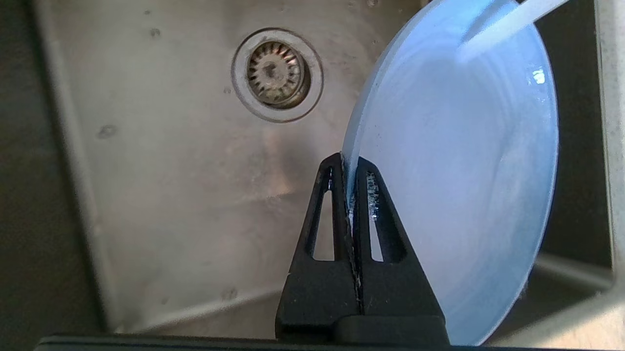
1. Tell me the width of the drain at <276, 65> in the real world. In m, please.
0.115 meters
